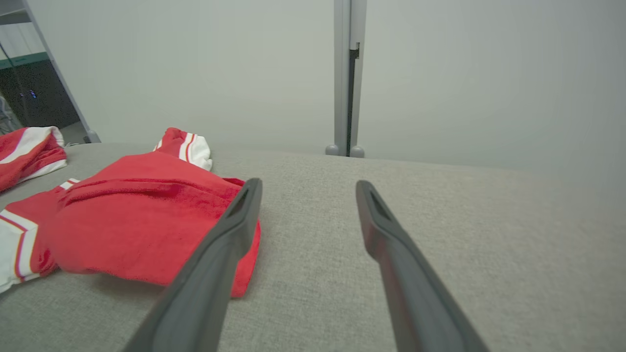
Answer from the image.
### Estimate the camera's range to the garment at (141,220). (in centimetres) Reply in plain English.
The scene depth at the garment at (141,220) is 18.0 cm.

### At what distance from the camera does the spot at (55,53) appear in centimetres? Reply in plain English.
The distance from the camera to the spot at (55,53) is 74.7 cm.

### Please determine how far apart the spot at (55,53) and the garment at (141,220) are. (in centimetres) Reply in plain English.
Taking depth into account, the spot at (55,53) and the garment at (141,220) are 102.1 cm apart.

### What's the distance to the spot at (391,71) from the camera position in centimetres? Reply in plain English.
From the viewpoint of this photo, the spot at (391,71) is 53.7 cm away.

